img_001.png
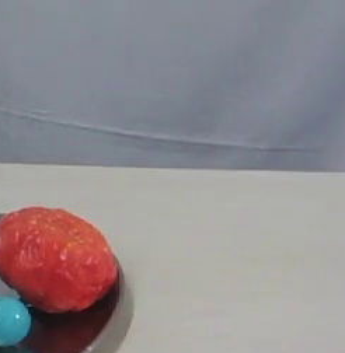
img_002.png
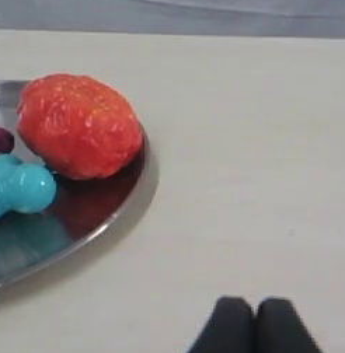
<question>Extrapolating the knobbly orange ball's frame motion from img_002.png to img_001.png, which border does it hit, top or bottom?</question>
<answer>bottom</answer>
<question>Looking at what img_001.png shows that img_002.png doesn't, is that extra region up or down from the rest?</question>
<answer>up</answer>
